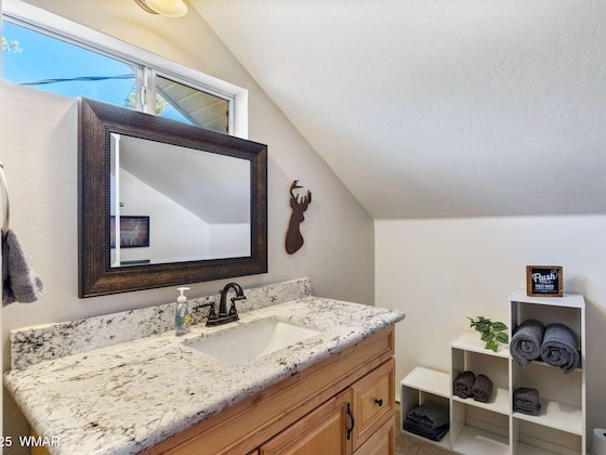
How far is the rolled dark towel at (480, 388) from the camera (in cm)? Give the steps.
Edge pixels: (482, 374), (482, 402)
Actual span ≈ 16.7 cm
Span in the image = 402 - 374 = 28 px
Focal length ≈ 330 px
Distance = focal length · actual span / span in the image = 330 · 16.7 / 28 = 196.8 cm
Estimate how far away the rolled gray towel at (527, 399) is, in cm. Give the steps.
Edge pixels: (527, 387), (527, 414)
Actual span ≈ 15.0 cm
Span in the image = 414 - 387 = 27 px
Distance = focal length · actual span / span in the image = 330 · 15.0 / 27 = 183.3 cm
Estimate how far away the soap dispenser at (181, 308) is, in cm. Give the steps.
Edge pixels: (182, 286), (182, 335)
Actual span ≈ 17.7 cm
Span in the image = 335 - 286 = 49 px
Distance = focal length · actual span / span in the image = 330 · 17.7 / 49 = 119.2 cm
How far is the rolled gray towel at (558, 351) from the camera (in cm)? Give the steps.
Edge pixels: (563, 324), (563, 372)
Actual span ≈ 23.3 cm
Span in the image = 372 - 324 = 48 px
Distance = focal length · actual span / span in the image = 330 · 23.3 / 48 = 160.2 cm
